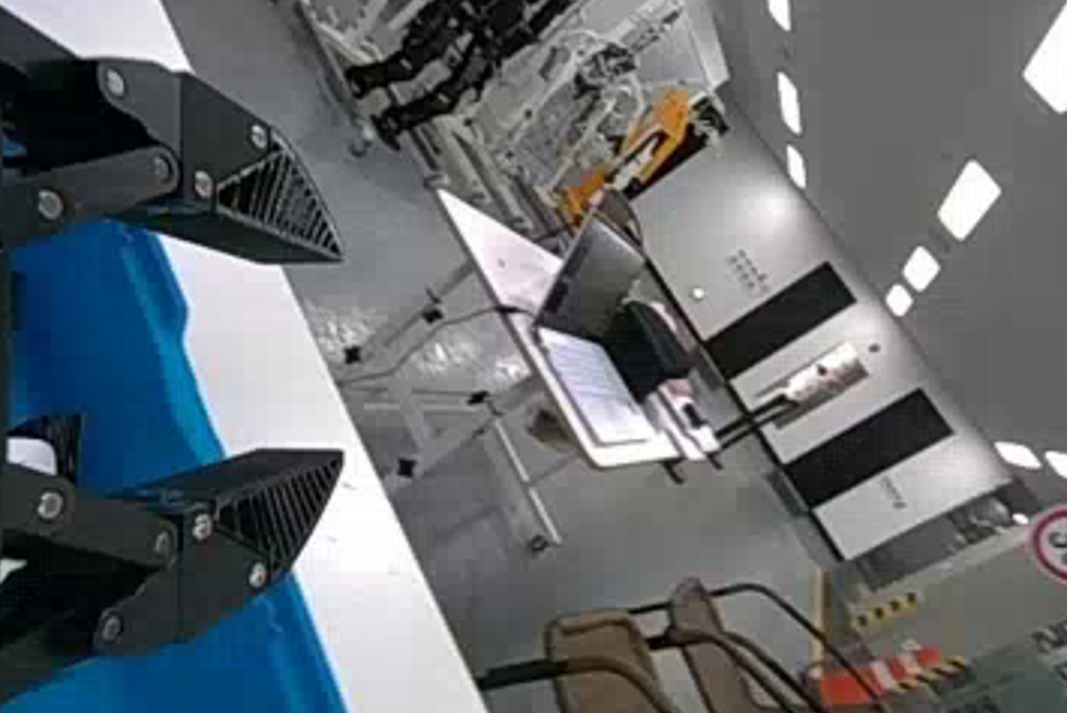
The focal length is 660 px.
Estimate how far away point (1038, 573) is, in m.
6.404
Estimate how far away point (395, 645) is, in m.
0.386
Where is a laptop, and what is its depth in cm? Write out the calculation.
Pixel: (602, 266)
Edge pixels: (587, 218), (599, 440)
Apparent size = sqrt((599 - 587)^2 + (440 - 218)^2) = 222 px
Physical size ≈ 39.2 cm
Depth = focal length * physical size / apparent size = 660 * 39.2 / 222 = 116.5 cm
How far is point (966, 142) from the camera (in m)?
4.127
